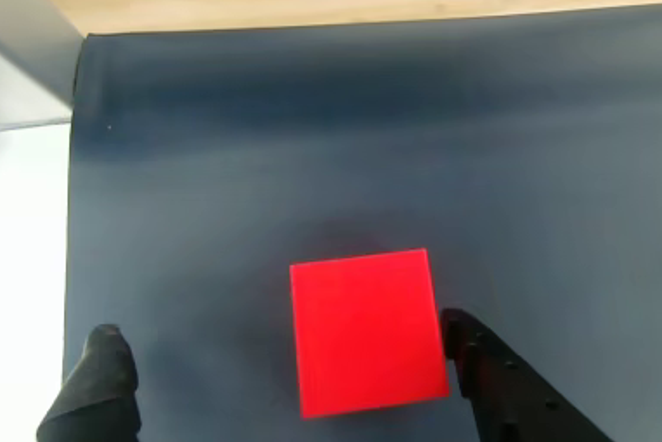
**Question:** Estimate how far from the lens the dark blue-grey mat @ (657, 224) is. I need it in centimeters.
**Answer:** About 13.0 cm.

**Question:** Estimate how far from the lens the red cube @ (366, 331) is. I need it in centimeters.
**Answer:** About 8.8 cm.

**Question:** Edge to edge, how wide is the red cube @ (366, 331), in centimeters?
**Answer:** About 3.0 cm.

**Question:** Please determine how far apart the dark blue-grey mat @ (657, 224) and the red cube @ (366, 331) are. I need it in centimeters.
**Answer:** About 10.0 cm.

